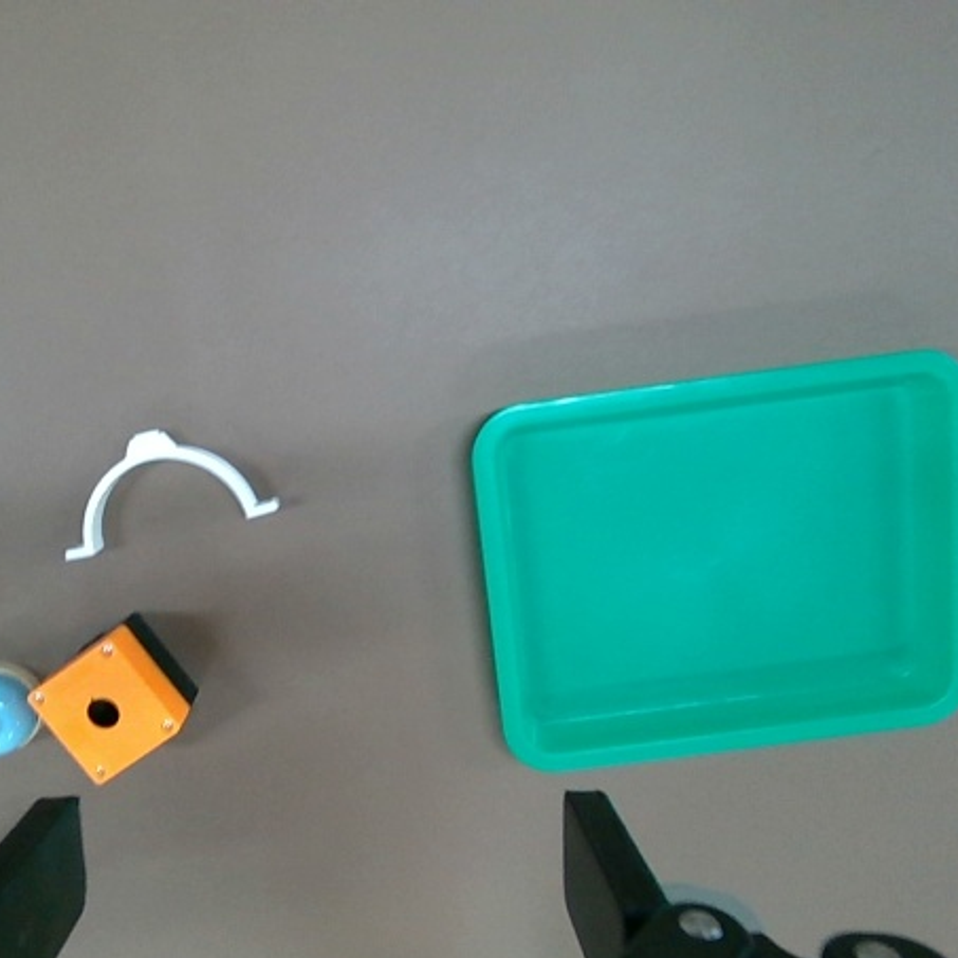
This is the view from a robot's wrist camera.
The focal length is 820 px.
Where do I need to move, side to side and up and down, to be pointing at the white curved clip, in cm? left by 13.7 centimeters and up by 5.8 centimeters
In gripper-forward terms, how far away is the white curved clip from the tips, in cm? approx. 40.1 centimeters
